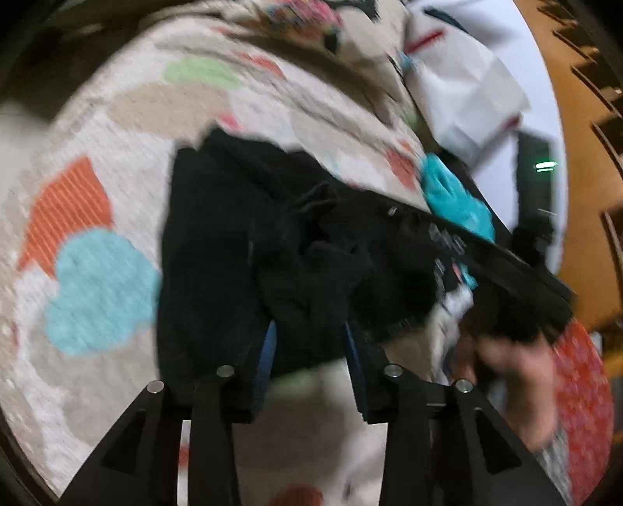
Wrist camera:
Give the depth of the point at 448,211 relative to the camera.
About 16.1in.
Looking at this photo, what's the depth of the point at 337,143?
About 12.4in.
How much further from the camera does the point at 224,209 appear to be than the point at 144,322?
About 1.9in.
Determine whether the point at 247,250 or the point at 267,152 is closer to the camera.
The point at 247,250.
